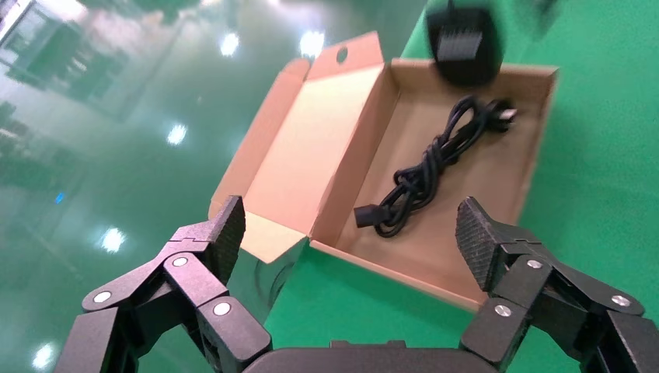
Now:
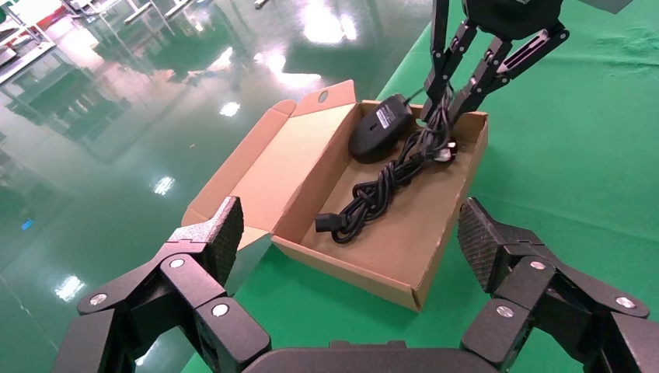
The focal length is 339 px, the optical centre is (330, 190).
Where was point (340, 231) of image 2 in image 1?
[384, 224]
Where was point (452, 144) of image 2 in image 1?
[509, 112]
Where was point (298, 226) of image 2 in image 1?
[338, 217]
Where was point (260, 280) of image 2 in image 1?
[302, 279]
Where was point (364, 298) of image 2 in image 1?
[417, 298]
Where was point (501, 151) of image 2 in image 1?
[569, 109]
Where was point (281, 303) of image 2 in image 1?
[328, 303]
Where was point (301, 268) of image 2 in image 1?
[344, 264]
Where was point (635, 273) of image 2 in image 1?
out of view
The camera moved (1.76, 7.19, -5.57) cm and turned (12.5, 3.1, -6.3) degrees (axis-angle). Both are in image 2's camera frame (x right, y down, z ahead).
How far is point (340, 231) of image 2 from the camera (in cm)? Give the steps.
Same point in image 1: (384, 224)
Lens distortion: small
Corrected for the turn = (384, 224) rotated by (-12.5, -3.1, 6.3) degrees = (359, 306)
Parallax in y = 306 − 231 = 75 px
Pixels from centre = 306 − 190 = 116 px
Depth = (focal length × move down − pixels from centre × move ahead) / parallax = (339 × 7.19 − 116 × (-5.57)) / 75 = (2437.41 − (-646.12)) / 75 = 3083.53 / 75 = 41.1 cm
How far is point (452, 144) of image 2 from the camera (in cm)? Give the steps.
Same point in image 1: (509, 112)
Lens distortion: small
Corrected for the turn = (509, 112) rotated by (-12.5, -3.1, 6.3) degrees = (486, 206)
Parallax in y = 206 − 144 = 62 px
Pixels from centre = 206 − 190 = 16 px
Depth = (focal length × move down − pixels from centre × move ahead) / parallax = (339 × 7.19 − 16 × (-5.57)) / 62 = (2437.41 − (-89.12)) / 62 = 2526.53 / 62 = 40.8 cm
